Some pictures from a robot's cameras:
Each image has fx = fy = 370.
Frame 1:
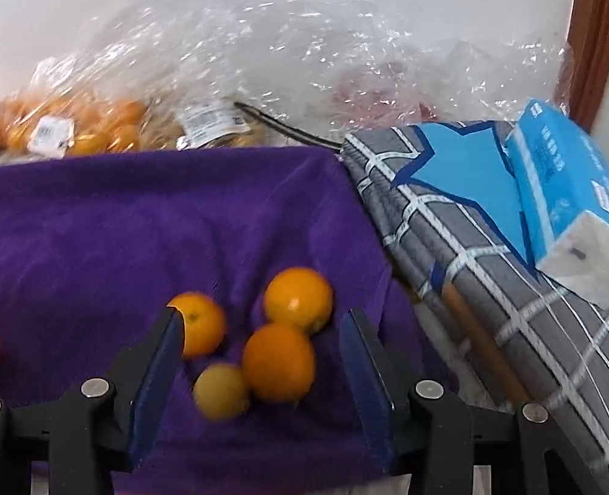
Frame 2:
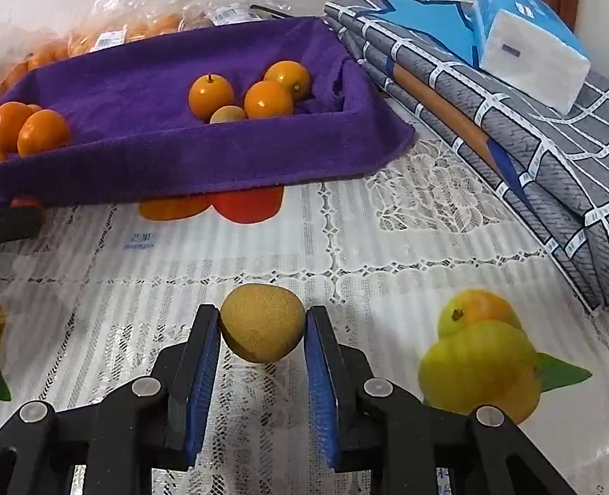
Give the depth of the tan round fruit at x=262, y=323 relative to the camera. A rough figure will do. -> 0.11 metres.
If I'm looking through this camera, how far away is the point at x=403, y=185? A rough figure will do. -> 0.20 metres.
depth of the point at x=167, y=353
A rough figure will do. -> 0.09 metres.
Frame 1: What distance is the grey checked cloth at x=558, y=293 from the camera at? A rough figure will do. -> 0.20 metres.
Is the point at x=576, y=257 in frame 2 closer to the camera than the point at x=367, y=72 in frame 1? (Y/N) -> Y.
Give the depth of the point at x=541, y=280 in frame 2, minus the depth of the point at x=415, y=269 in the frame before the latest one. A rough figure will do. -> -0.06 metres.
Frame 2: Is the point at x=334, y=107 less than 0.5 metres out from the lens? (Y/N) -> Y.
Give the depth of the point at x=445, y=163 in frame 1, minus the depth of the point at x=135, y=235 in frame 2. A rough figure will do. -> 0.06 metres.
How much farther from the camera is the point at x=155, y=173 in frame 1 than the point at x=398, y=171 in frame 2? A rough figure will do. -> 0.04 metres.
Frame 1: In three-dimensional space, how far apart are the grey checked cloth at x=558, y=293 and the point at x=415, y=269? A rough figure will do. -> 0.10 metres.
